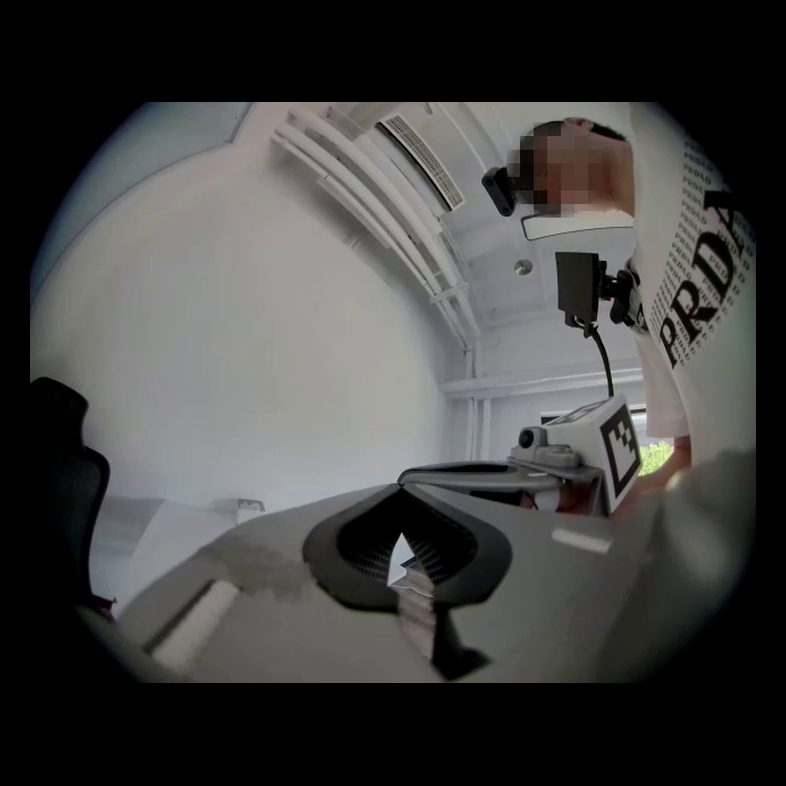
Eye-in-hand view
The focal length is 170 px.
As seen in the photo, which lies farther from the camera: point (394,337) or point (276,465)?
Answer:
point (394,337)
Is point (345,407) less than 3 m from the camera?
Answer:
Yes
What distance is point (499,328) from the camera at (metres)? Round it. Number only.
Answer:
2.20
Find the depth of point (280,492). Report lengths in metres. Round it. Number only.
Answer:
0.73
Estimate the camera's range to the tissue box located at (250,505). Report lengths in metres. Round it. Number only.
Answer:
0.59
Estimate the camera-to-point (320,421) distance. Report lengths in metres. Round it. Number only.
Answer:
0.96
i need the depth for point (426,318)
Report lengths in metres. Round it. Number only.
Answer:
2.03
